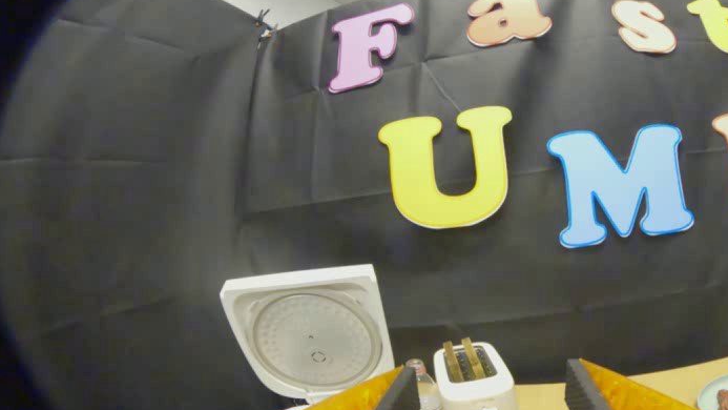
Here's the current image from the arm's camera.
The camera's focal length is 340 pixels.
closer to camera (the spot at (555, 201) vs the white toaster located at (474, 407))	white toaster located at (474, 407)
the spot at (582, 217) depth from viewpoint (cm)	68.1
the spot at (681, 160) camera depth (cm)	55.6
